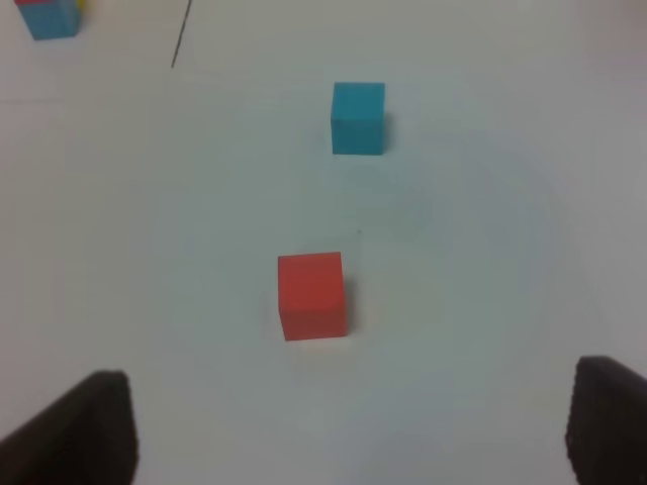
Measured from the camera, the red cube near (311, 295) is 36.5 cm away.
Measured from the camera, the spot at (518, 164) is 47.0 cm away.
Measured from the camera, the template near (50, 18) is 58.8 cm away.
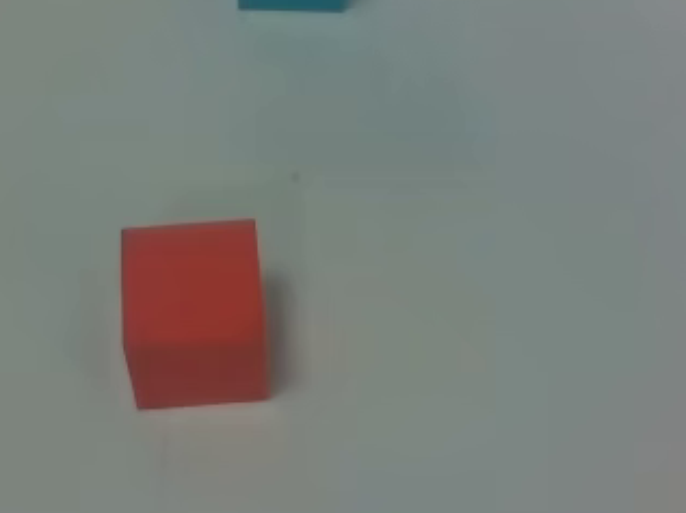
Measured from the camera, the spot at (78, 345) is 40.2 cm away.
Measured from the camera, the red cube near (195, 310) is 36.3 cm away.
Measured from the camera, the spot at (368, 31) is 48.0 cm away.
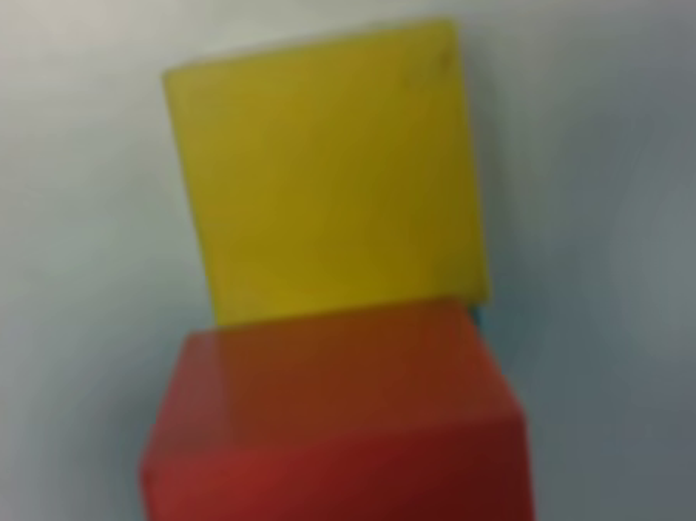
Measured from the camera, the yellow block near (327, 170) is 13.3 cm away.
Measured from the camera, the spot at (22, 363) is 17.4 cm away.
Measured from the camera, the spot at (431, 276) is 13.8 cm away.
